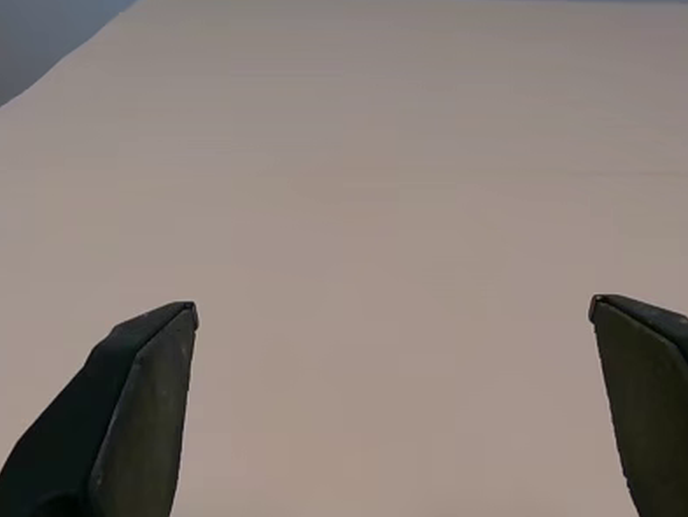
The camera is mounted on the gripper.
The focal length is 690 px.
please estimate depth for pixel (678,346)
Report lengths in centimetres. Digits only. 10.4
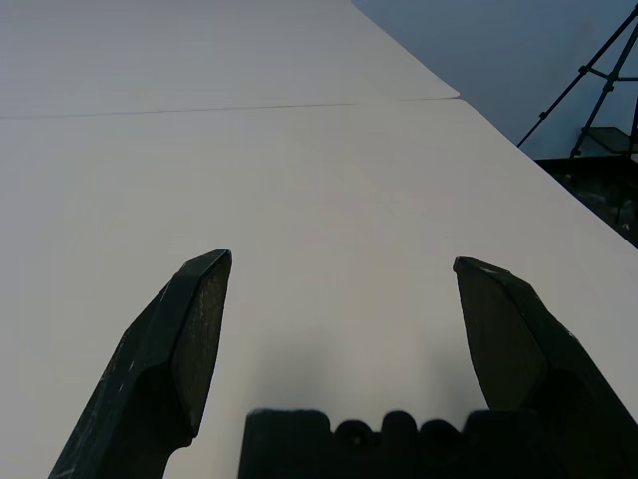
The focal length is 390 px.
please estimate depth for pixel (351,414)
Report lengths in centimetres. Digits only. 14.9
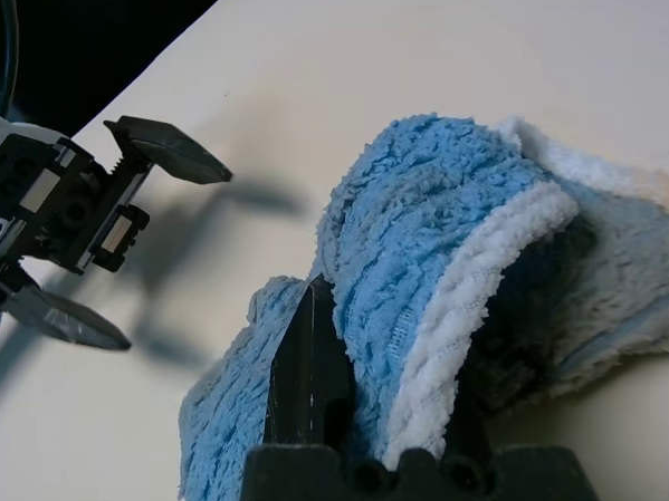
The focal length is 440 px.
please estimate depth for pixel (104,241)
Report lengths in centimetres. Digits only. 21.2
